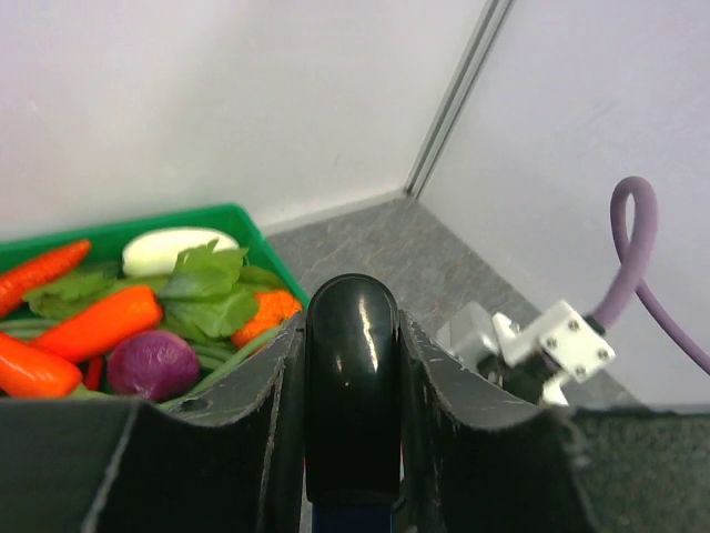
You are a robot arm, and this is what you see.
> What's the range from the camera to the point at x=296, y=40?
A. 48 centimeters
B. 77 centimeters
A
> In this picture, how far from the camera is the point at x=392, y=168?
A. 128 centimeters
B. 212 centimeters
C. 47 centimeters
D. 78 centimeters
D
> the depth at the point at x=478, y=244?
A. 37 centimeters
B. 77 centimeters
B
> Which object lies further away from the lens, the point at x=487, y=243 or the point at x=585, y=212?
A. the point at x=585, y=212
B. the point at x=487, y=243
B
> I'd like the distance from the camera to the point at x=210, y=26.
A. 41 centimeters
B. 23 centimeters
A
